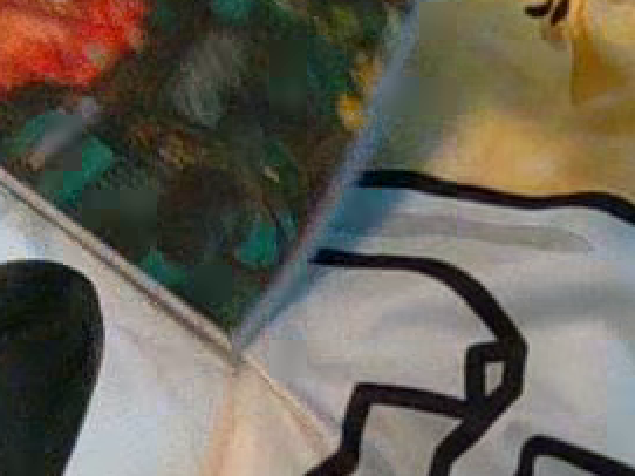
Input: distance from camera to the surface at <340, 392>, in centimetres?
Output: approximately 23.9 cm
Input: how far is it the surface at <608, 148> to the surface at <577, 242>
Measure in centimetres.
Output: approximately 3.2 cm
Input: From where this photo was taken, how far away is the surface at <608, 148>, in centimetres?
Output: approximately 27.2 cm
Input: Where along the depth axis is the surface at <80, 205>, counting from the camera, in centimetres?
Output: approximately 26.7 cm
